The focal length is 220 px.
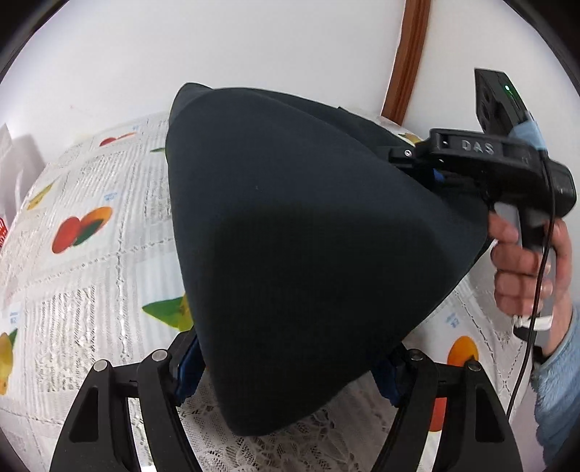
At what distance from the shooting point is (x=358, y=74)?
0.45 m

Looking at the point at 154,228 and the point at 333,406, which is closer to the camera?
the point at 333,406

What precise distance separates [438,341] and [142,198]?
27.2cm

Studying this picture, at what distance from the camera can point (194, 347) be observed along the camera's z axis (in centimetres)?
7.9

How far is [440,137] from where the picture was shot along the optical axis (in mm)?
99

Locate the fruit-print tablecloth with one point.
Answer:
(83,261)

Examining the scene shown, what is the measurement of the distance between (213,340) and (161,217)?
133 millimetres

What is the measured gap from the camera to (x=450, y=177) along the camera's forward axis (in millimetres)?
142

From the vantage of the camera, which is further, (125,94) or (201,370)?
(125,94)

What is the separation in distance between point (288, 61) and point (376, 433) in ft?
1.97

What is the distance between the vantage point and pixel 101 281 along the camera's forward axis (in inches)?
4.62

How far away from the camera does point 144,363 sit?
0.06 m

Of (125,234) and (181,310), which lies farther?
(125,234)

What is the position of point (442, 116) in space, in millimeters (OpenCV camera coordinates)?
(438, -376, 423)

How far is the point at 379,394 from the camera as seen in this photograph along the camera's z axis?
0.10m

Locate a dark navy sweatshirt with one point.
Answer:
[308, 236]

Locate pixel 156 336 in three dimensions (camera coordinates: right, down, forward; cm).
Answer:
(-7.3, 4.8, 10.4)

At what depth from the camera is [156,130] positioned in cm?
28.2

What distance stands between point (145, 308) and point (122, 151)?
0.860 feet
